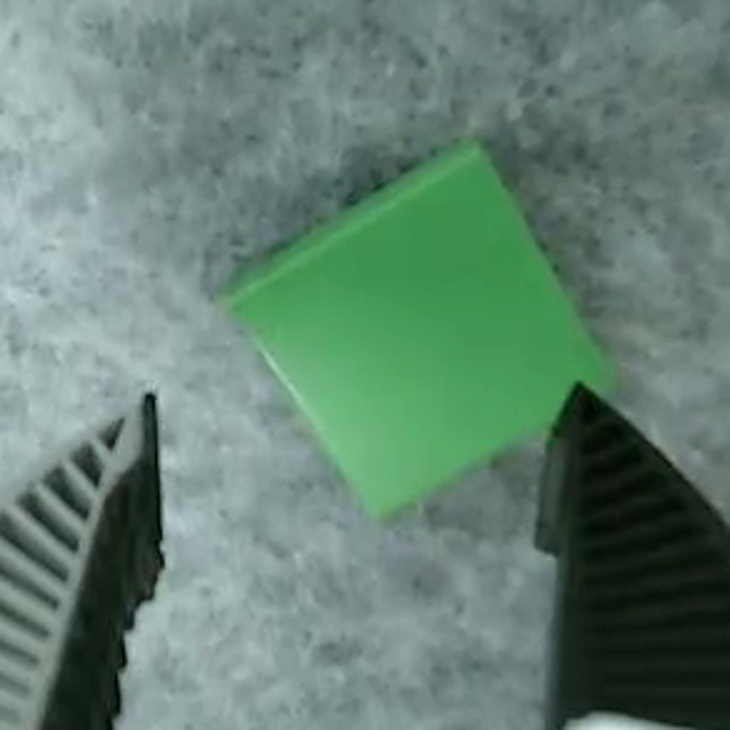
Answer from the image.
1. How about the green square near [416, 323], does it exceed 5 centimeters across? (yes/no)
no
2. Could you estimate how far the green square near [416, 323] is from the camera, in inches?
roughly 5 inches
